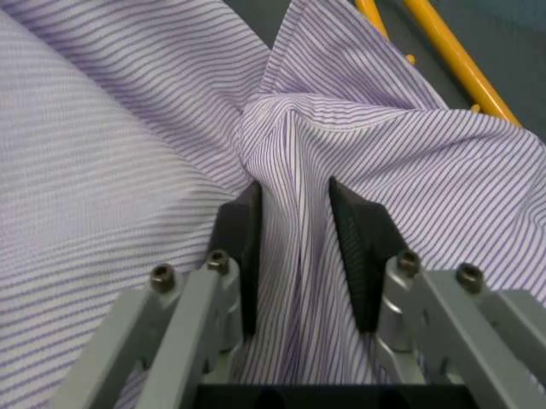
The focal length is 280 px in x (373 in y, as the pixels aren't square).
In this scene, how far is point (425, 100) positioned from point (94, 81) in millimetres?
176

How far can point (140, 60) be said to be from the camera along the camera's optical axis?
5.48 inches

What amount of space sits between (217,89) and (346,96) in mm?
73

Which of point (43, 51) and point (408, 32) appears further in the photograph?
point (408, 32)

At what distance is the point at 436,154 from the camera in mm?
144

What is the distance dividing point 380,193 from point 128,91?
136 millimetres

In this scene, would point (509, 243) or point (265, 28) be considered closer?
point (509, 243)

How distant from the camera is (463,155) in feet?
0.462

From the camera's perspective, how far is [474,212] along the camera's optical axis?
13.3cm

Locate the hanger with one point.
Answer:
[444,51]

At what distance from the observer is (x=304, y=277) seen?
12.0cm

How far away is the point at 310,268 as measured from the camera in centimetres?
12.1

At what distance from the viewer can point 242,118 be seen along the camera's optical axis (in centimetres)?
15.5

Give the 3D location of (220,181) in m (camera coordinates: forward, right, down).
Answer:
(0.144, -0.026, -0.010)

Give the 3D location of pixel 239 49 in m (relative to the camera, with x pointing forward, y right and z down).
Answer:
(0.156, -0.018, -0.066)

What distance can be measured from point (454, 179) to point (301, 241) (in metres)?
0.084

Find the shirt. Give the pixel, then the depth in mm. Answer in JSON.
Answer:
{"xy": [128, 128], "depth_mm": 135}

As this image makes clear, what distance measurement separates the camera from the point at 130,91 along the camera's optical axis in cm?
14.1
